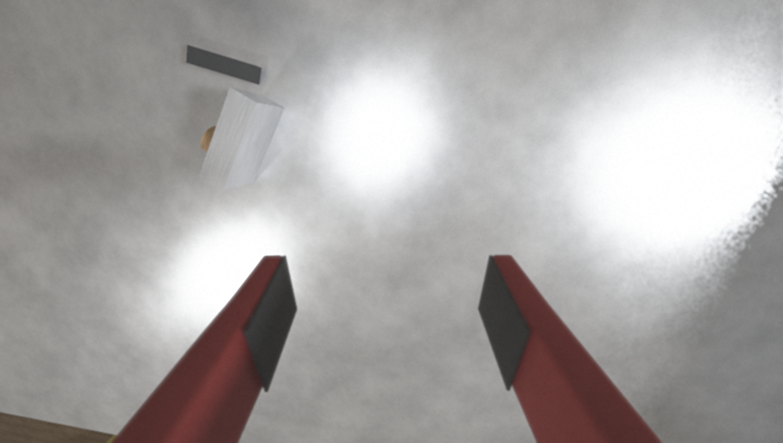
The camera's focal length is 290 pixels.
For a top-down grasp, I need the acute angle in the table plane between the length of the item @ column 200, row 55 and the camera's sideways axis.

Approximately 16 deg.

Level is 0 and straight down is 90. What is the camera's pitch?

Approximately 72 deg.

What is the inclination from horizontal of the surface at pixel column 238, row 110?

Approximately 0 deg.

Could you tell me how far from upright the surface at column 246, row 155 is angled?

Approximately 0 deg.

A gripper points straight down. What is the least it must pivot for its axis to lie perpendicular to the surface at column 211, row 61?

Approximately 0 deg.

